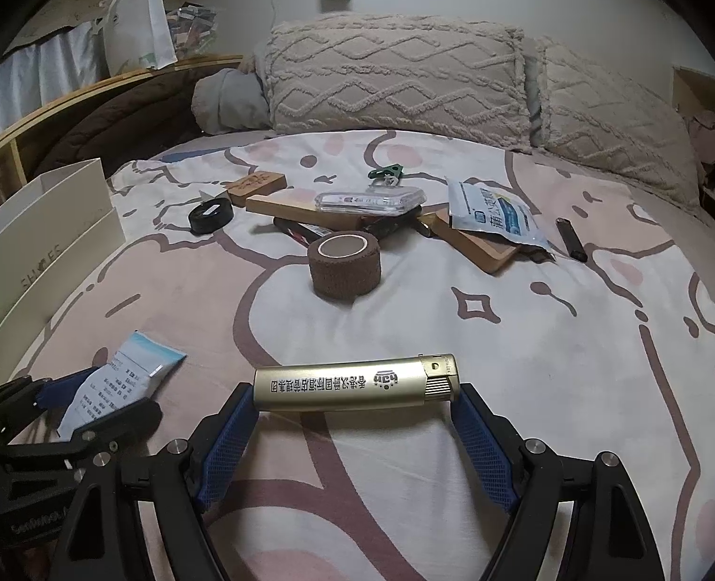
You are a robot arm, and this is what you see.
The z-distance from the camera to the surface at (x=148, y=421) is 4.1 inches.
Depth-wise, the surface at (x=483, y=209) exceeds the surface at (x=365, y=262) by 1.7 inches.
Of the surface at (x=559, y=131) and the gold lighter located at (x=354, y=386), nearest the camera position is the gold lighter located at (x=354, y=386).
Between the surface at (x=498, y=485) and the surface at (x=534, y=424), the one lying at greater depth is the surface at (x=534, y=424).
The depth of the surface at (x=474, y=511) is 3.0 inches.
